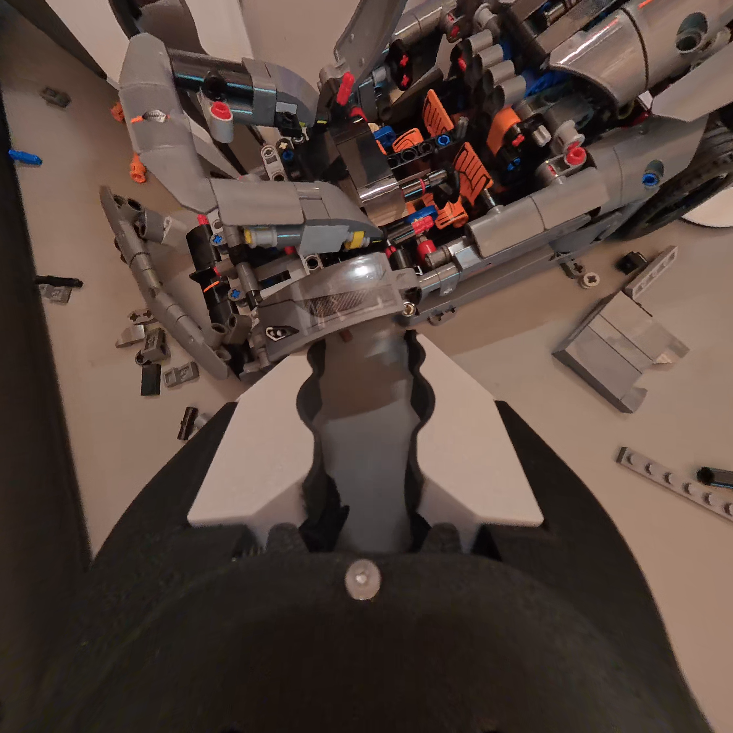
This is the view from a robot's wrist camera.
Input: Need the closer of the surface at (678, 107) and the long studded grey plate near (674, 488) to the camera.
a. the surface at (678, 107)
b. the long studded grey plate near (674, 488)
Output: a
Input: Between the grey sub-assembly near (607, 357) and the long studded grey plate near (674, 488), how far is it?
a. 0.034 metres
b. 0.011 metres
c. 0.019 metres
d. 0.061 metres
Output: d
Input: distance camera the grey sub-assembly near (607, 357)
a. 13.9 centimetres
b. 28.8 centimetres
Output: a
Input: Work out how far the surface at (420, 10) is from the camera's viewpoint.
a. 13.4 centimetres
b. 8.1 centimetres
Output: a
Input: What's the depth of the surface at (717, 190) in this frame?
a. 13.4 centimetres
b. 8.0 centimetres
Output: a
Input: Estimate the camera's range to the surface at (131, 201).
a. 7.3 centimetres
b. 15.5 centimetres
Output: b
